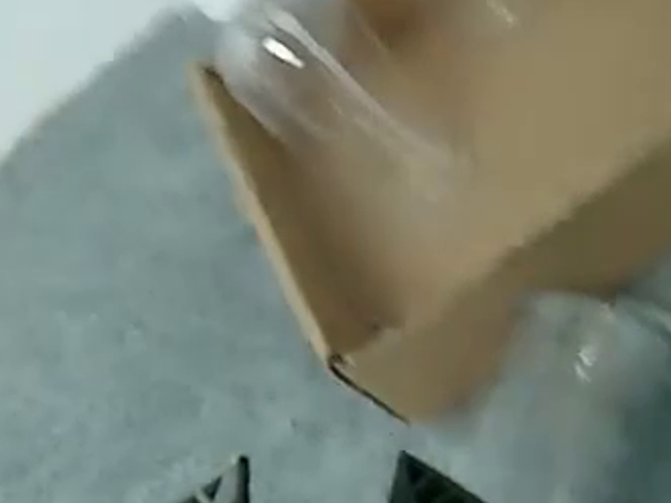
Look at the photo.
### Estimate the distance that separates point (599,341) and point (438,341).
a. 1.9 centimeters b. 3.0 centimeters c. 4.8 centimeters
c. 4.8 centimeters

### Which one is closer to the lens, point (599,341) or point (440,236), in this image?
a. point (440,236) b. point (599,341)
b. point (599,341)

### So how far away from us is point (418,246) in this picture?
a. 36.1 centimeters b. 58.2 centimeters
a. 36.1 centimeters

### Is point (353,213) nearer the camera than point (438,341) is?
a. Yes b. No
b. No

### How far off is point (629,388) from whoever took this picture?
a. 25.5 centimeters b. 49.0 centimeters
a. 25.5 centimeters

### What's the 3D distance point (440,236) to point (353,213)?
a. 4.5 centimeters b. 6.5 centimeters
a. 4.5 centimeters

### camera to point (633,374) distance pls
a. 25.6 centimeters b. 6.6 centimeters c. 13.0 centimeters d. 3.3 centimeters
a. 25.6 centimeters

